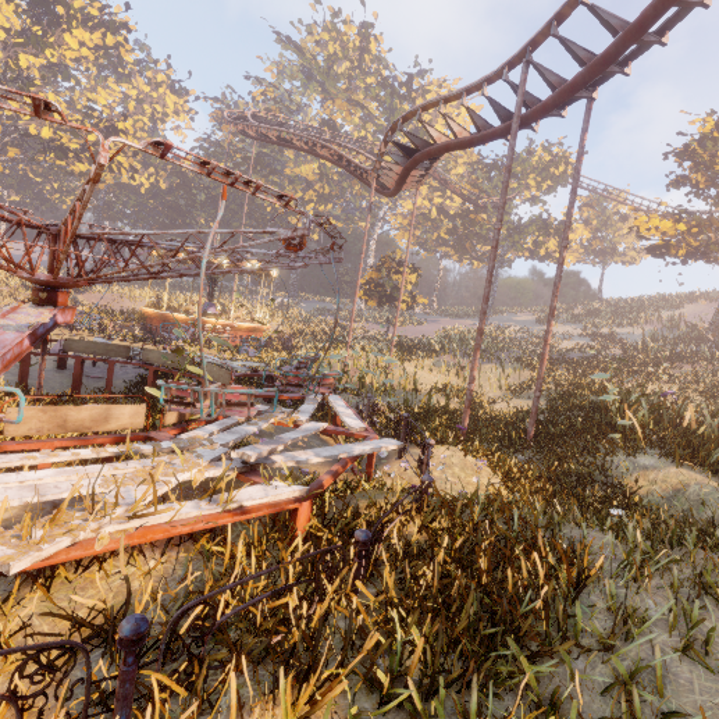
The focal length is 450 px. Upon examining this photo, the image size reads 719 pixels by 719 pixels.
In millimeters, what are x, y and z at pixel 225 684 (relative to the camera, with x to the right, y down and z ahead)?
(-819, 2008, 2861)

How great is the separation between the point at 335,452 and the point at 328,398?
3.90m

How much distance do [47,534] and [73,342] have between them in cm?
926

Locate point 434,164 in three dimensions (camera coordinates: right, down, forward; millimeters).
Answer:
(2936, -7551, 16845)

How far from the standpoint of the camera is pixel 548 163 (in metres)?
45.7

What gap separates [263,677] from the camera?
127 inches

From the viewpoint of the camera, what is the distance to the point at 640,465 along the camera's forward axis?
30.0 feet

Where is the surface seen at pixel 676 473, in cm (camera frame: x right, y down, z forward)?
(626, 223, 865)

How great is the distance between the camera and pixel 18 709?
2.44 metres

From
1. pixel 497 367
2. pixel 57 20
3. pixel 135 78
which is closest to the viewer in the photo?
pixel 497 367

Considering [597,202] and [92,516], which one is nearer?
[92,516]

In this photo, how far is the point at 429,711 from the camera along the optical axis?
292 centimetres

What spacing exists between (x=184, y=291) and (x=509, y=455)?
65977 millimetres

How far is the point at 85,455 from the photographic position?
5.02m

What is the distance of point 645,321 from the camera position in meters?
43.4

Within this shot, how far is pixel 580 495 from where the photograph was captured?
8.33 m

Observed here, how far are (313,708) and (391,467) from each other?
6959mm

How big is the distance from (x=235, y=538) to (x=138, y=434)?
2196 mm

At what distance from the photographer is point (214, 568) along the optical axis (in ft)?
14.5

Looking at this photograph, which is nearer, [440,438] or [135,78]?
[440,438]

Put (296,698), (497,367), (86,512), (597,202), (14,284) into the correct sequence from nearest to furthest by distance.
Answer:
1. (296,698)
2. (86,512)
3. (497,367)
4. (14,284)
5. (597,202)

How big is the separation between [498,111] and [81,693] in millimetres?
13740

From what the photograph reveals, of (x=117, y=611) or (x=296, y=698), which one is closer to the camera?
(x=296, y=698)
